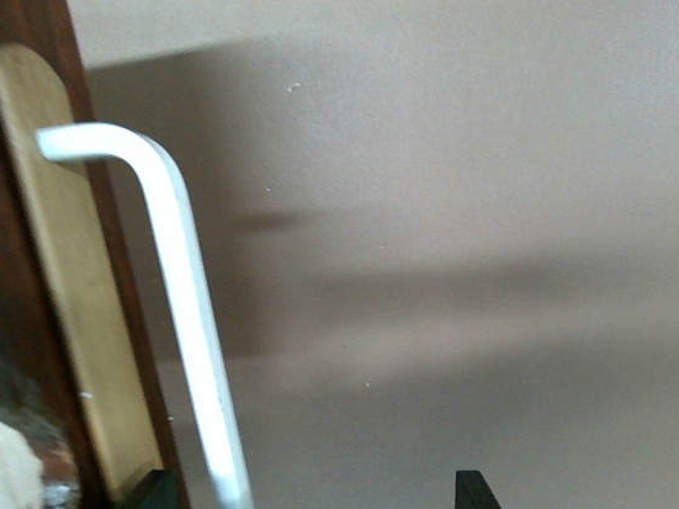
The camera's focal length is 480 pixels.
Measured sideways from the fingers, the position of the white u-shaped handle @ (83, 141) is 59 millimeters to the left.
